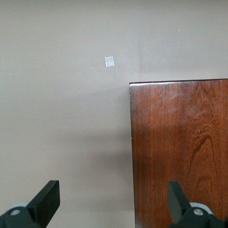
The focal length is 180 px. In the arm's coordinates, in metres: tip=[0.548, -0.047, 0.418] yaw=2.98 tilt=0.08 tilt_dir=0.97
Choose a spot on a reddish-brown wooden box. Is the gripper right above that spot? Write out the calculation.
Reddish-brown wooden box: at (195, 152)
Spot straight below the gripper: (126, 115)
Gap right in the picture ≈ 0.147 m
Gap up in the picture ≈ -0.050 m
Picture right, in the arm's axes = (cos(yaw), sin(yaw)) = (cos(2.98), sin(2.98)) = (-0.987, 0.161)
Picture up, in the arm's axes = (-sin(yaw), cos(yaw)) = (-0.161, -0.987)
Move = gap right · picture right + gap up · picture up = 0.147 · (-0.987, 0.161) + (-0.050) · (-0.161, -0.987) = (-0.137, 0.073) m
New position = tip + move = (0.548, -0.047) + (-0.137, 0.073) = (0.411, 0.026) m
Length of the move = √((-0.137)² + 0.073²) = 0.155 m
Lined up (within 0.02 m)? 0.155 ≥ 0.02, so no
